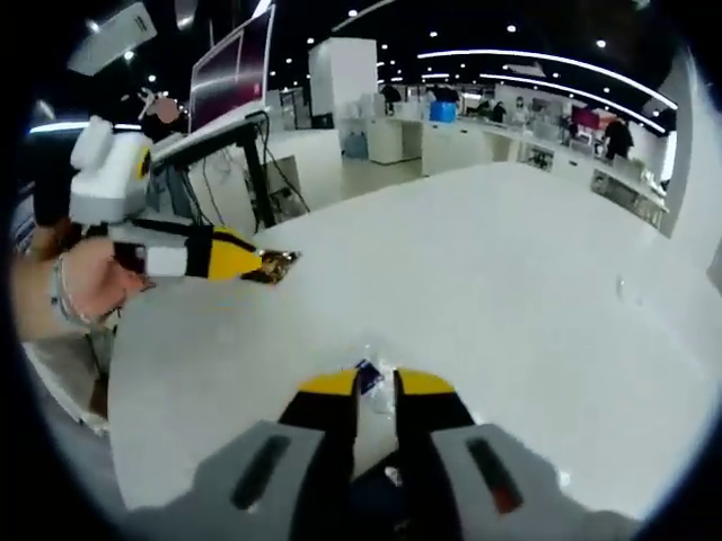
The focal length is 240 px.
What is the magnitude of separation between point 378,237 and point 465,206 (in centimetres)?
17.4

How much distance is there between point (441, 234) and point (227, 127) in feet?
1.177

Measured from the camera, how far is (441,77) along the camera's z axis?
14.027ft

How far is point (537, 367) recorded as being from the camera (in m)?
0.140

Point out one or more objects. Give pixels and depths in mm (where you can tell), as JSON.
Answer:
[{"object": "gold sachet", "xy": [283, 260], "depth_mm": 270}, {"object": "white table", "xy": [509, 260], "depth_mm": 248}, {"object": "clear plastic skincare packet", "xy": [367, 377]}]

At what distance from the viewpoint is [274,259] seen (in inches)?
10.71

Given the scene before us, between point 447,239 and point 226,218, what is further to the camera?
point 226,218

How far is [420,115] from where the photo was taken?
8.791ft

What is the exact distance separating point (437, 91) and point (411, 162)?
2054 mm

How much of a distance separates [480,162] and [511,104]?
3496mm

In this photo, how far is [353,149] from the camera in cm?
383.3

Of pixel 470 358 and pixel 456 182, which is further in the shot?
pixel 456 182

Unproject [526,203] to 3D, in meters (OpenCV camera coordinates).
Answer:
(0.299, -0.121, 0.385)

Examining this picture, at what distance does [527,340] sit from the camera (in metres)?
0.162

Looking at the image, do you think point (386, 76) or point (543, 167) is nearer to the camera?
point (543, 167)

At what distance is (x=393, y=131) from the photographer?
3172 millimetres

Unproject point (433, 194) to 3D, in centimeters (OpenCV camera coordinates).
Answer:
(11.0, -13.0, 41.4)

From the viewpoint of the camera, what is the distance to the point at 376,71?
341.4cm
